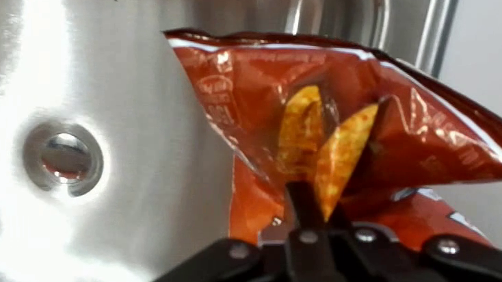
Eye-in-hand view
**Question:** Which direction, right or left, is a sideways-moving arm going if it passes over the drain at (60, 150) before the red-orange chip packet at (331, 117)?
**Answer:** right

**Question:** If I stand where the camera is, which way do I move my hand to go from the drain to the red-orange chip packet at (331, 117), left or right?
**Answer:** right

